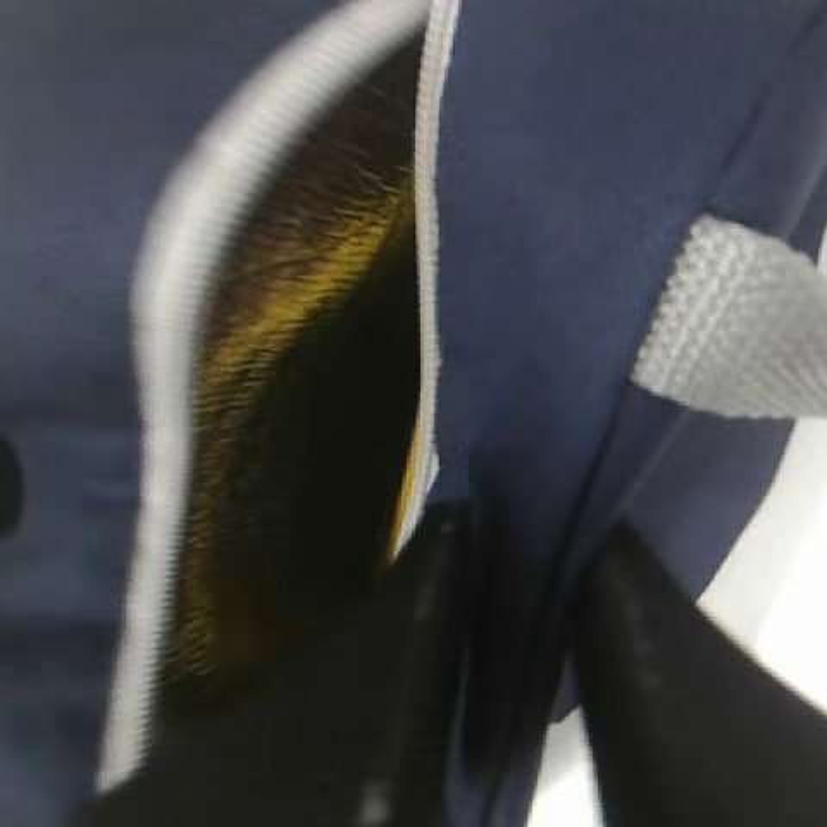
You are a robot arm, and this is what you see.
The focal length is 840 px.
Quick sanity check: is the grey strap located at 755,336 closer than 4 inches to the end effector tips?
Yes.
